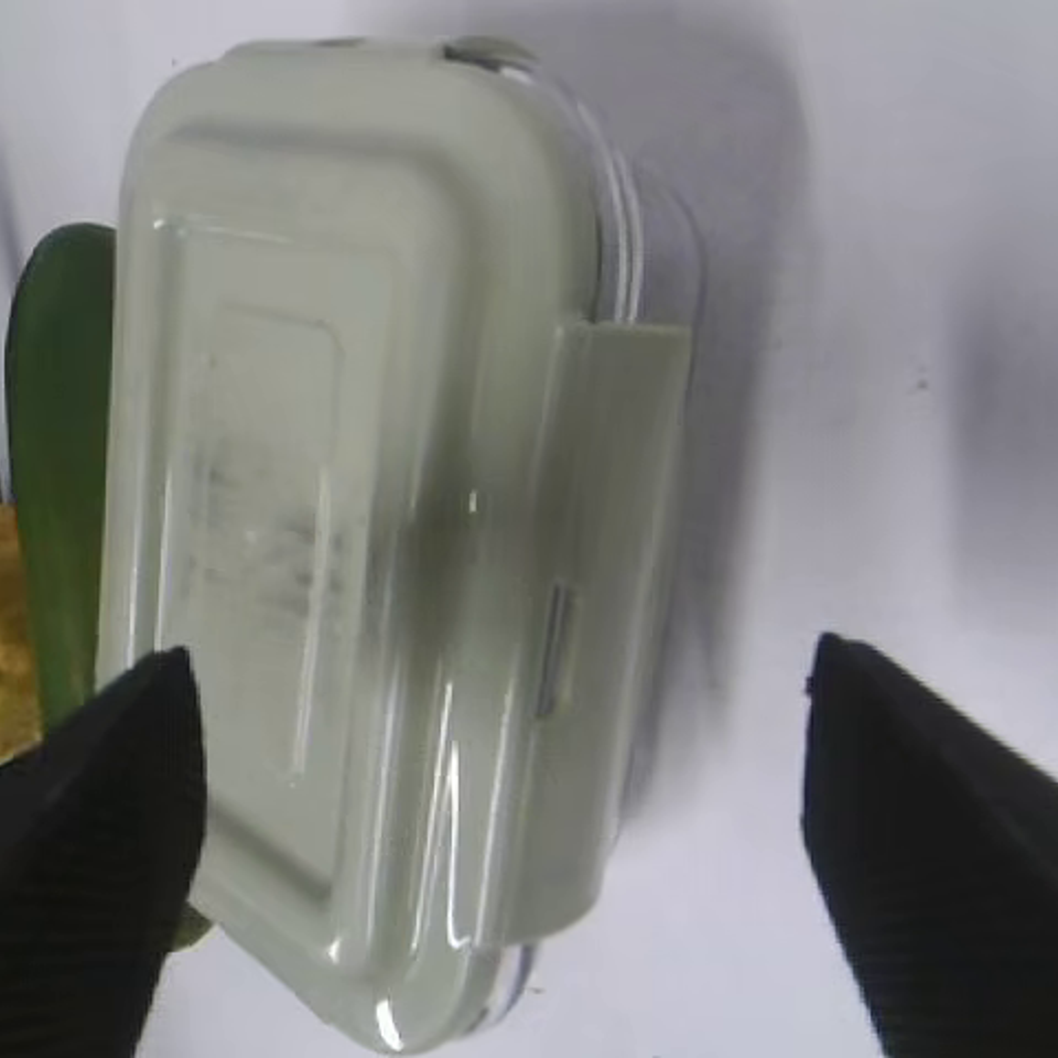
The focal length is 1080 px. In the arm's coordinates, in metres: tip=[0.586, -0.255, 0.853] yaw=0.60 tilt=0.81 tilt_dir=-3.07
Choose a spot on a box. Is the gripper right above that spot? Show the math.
Box: pixel (386, 554)
Where the gripper would land: (636, 674)
Gap right in the picture ≈ -0.025 m
Gap up in the picture ≈ 0.015 m
Picture right, in the arm's axes = (cos(yaw), sin(yaw)) = (cos(0.60), sin(0.60)) = (0.825, 0.565)
Picture up, in the arm's axes = (-sin(yaw), cos(yaw)) = (-0.565, 0.825)
Move = gap right · picture right + gap up · picture up = -0.025 · (0.825, 0.565) + 0.015 · (-0.565, 0.825) = (-0.029, -0.002) m
Goal = tip + move = (0.586, -0.255) + (-0.029, -0.002) = (0.557, -0.257) m
Length of the move = √((-0.029)² + (-0.002)²) = 0.029 m
Lined up (within 0.02 m)? 0.029 ≥ 0.02, so no
